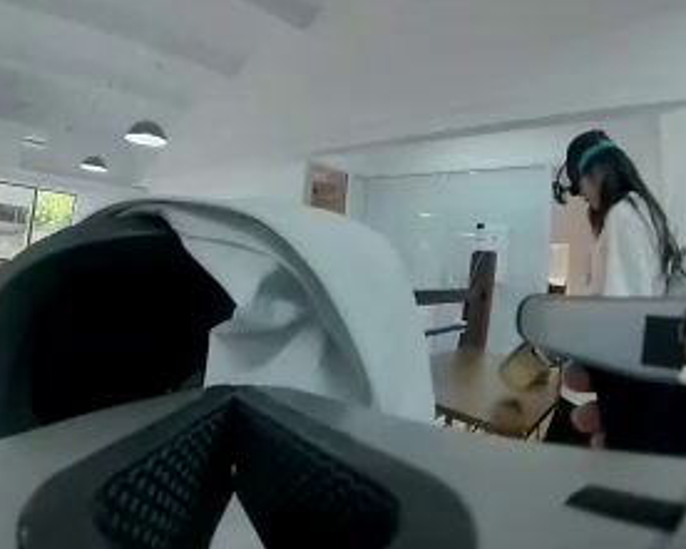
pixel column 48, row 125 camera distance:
4.82 m
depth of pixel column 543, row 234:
4.22 m
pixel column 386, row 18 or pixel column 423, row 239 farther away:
pixel column 423, row 239
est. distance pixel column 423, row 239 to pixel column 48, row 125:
6.43 m
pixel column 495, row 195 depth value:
4.49 m
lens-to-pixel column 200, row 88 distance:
4.91 m
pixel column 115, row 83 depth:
4.32 m
